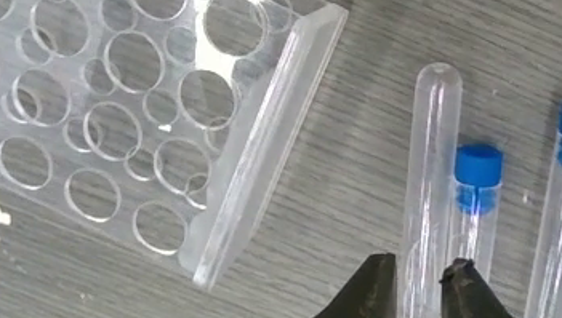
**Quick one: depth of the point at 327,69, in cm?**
around 19.3cm

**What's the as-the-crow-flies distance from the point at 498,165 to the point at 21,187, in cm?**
around 14.8cm

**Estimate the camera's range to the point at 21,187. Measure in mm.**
around 236mm

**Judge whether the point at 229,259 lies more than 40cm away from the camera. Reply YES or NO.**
NO

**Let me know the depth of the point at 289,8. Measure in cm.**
around 18.8cm

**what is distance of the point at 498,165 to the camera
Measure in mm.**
around 180mm

